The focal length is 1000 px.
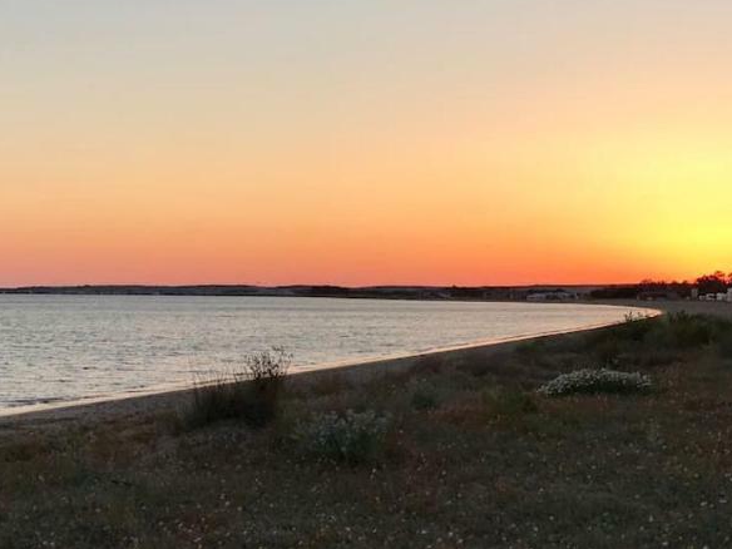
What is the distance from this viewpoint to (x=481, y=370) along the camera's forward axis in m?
28.5

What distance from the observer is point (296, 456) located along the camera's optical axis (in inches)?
512

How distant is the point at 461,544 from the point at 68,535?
3.65 metres

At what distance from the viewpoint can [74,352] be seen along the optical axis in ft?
179

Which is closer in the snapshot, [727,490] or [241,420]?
[727,490]

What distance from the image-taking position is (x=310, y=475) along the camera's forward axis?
11.9m

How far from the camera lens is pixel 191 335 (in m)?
80.2

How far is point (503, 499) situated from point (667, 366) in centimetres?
1906

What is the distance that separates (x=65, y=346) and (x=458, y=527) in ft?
179

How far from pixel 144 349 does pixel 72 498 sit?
165 feet

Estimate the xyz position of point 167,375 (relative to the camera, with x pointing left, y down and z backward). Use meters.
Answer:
(7.91, 4.09, -39.94)

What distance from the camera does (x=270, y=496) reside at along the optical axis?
10810mm

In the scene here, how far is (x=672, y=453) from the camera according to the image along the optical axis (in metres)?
13.0

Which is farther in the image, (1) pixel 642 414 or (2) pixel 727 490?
(1) pixel 642 414

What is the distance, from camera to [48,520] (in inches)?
384

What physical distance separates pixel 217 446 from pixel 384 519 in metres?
4.83

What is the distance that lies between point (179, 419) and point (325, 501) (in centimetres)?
639

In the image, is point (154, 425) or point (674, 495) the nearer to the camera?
point (674, 495)

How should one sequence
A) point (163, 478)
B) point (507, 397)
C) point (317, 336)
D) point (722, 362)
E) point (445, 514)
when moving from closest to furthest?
point (445, 514) → point (163, 478) → point (507, 397) → point (722, 362) → point (317, 336)

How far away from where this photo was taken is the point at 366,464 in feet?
40.8

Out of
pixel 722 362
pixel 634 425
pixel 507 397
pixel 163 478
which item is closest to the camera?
pixel 163 478

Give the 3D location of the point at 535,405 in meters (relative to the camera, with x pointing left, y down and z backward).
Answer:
(-3.05, 2.36, -17.65)

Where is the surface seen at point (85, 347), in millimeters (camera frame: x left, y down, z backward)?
(16504, 4429, -59400)
